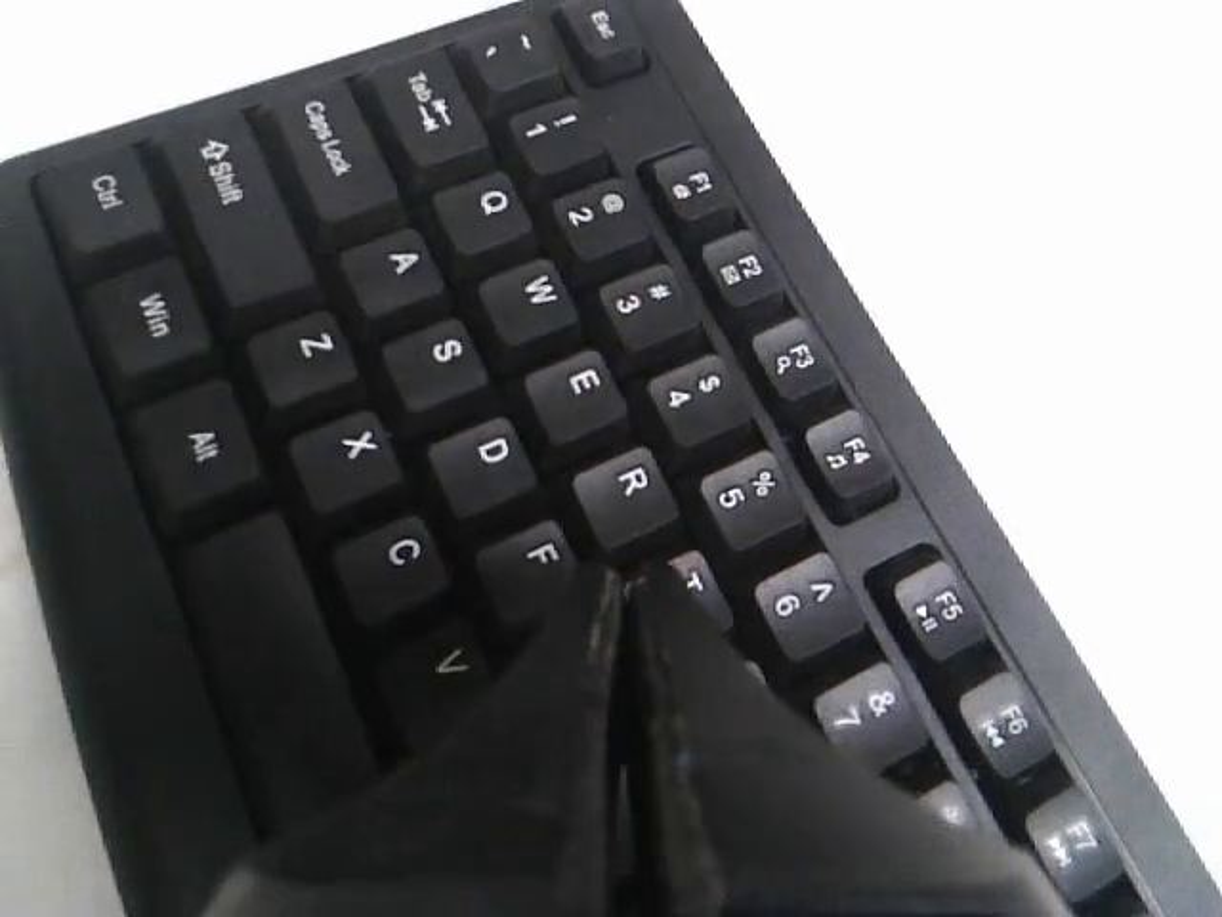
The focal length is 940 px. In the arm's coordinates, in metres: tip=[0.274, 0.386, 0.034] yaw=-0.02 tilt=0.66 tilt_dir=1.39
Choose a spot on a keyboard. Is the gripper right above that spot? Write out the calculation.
Keyboard: at (401, 329)
Going straight down, the gripper lands at: (594, 686)
Gap right in the image ≈ -0.034 m
Gap up in the image ≈ 0.058 m
Image right, in the arm's axes = (cos(yaw), sin(yaw)) = (cos(-0.02), sin(-0.02)) = (1.000, -0.020)
Image up, in the arm's axes = (-sin(yaw), cos(yaw)) = (0.020, 1.000)
Move = gap right × image right + gap up × image up = -0.034 × (1.000, -0.020) + 0.058 × (0.020, 1.000) = (-0.033, 0.059) m
Goal = tip + move = (0.274, 0.386) + (-0.033, 0.059) = (0.241, 0.445) m
Length of the move = √((-0.033)² + 0.059²) = 0.068 m
Lined up (within 0.02 m)? 0.068 ≥ 0.02, so no
